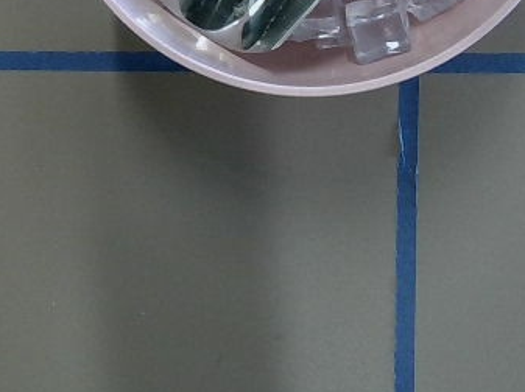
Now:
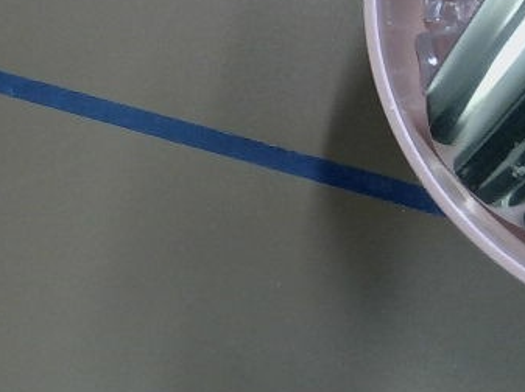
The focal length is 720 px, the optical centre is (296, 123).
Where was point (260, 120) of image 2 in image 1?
[59, 33]
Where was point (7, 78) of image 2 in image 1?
out of view
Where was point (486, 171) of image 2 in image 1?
[210, 10]
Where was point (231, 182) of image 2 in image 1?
[48, 90]
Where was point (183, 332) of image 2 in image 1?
[41, 221]
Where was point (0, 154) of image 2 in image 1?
out of view
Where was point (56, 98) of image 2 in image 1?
out of view
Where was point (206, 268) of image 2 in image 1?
[46, 164]
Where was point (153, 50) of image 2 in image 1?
out of view
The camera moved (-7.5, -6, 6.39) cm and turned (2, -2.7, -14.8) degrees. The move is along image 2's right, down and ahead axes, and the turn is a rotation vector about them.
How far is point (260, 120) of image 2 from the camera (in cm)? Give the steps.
Same point in image 1: (59, 33)
Lens distortion: small
With the camera's turn undone = (59, 33) rotated by (-2, 2.7, 14.8) degrees = (124, 7)
Shift in x = 124 − 260 = -136 px
Pixels from centre = 124 − 296 = -172 px
Depth = (focal length × move right − pixels from centre × move ahead) ÷ shift = (720 × (-7.5) − (-172) × 6.39) ÷ (-136) = (-5400 − (-1099.08)) ÷ (-136) = -4300.92 ÷ (-136) = 31.6 cm
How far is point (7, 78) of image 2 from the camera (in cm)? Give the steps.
Same point in image 1: out of view, so can't triangulate
Estimated depth ≈ 32.6 cm
